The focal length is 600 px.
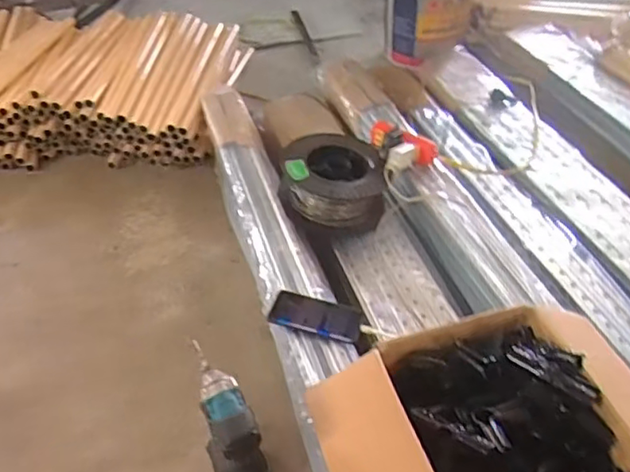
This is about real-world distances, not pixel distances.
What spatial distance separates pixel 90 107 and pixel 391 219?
822 mm

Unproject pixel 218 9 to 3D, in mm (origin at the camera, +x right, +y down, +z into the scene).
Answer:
(-353, -825, 2202)

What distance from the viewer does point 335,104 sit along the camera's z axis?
158.9 centimetres

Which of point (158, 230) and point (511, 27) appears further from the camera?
point (511, 27)

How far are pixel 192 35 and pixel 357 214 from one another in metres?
0.856

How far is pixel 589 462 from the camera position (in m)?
0.837

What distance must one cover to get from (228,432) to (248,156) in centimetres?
72.7

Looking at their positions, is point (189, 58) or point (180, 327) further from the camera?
point (189, 58)

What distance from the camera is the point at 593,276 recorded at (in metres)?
1.205

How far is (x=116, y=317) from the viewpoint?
1.260 meters

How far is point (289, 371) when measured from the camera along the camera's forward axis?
3.320 ft

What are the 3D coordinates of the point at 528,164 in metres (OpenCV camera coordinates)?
(0.520, -0.173, 1.481)

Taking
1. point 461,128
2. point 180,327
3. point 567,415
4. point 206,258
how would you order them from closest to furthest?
point 567,415 < point 180,327 < point 206,258 < point 461,128

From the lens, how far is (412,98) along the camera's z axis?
168.5cm

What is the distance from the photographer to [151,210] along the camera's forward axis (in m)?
1.511

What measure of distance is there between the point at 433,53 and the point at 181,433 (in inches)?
52.30

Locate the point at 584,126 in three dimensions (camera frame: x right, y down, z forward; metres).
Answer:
(0.739, -0.300, 1.674)

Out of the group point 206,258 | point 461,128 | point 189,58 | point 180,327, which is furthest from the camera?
point 189,58

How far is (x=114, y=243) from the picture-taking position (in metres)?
1.440

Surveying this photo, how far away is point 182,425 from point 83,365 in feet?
0.824

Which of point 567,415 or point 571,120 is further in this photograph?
point 571,120

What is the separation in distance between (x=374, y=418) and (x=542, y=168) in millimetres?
881

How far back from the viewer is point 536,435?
33.58 inches
